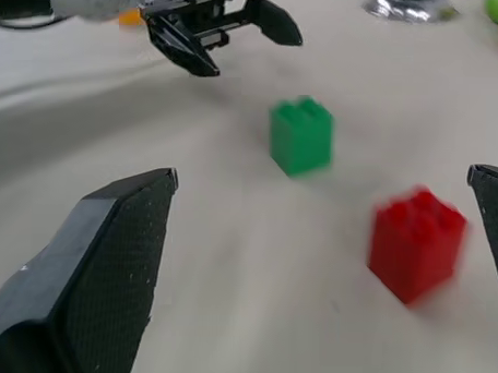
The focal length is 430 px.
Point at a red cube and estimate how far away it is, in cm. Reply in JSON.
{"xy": [418, 231], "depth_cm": 18.2}
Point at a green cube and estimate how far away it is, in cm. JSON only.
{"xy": [300, 124], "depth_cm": 26.8}
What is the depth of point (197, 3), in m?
0.343
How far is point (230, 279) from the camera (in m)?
0.202
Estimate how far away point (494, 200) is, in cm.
9.2
